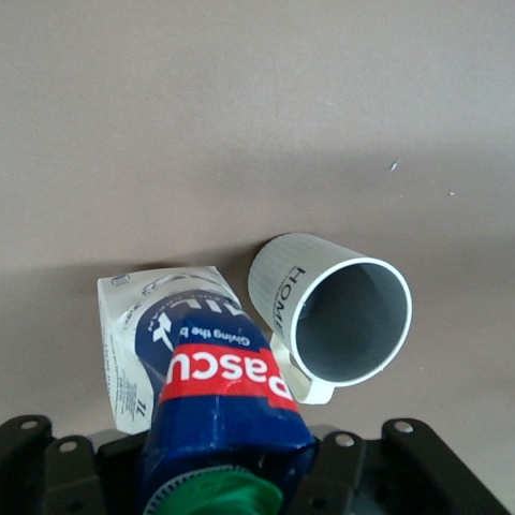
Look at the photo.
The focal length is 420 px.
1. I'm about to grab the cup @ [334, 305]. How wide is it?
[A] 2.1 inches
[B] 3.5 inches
[B]
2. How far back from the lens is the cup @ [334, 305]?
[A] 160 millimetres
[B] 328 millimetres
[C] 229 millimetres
[B]
